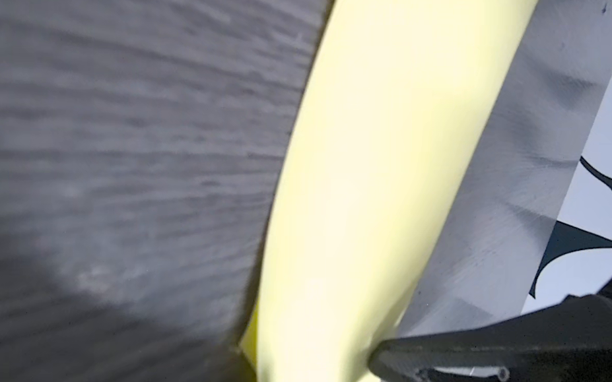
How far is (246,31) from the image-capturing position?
0.197 feet

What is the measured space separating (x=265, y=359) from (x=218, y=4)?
71 millimetres

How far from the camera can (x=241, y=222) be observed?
0.075 m

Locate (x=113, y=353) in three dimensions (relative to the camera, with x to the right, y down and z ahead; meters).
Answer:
(-0.027, 0.021, 0.061)

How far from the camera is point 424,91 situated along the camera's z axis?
0.109 metres

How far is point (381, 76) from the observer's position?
9.0 cm

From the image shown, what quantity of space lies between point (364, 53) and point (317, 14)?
0.016 meters

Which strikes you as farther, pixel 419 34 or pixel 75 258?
pixel 419 34

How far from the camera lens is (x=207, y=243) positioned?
6.9cm

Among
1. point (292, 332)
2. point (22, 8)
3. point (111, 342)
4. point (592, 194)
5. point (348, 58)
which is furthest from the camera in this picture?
point (592, 194)

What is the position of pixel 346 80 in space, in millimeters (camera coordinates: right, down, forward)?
(7, -19, 83)

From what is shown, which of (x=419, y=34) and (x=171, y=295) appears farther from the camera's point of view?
(x=419, y=34)

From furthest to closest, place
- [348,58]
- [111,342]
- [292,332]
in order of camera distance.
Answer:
[292,332] > [348,58] > [111,342]

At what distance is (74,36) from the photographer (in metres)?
0.041

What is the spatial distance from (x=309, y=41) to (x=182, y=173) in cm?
3.0

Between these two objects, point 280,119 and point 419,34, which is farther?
point 419,34

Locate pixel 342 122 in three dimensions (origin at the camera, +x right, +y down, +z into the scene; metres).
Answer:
(0.007, -0.013, 0.087)

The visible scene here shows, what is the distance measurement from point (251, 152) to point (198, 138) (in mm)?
12

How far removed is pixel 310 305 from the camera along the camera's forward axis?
10.5 centimetres

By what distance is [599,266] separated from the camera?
2.135 ft

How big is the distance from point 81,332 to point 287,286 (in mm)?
47

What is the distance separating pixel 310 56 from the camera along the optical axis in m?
0.073
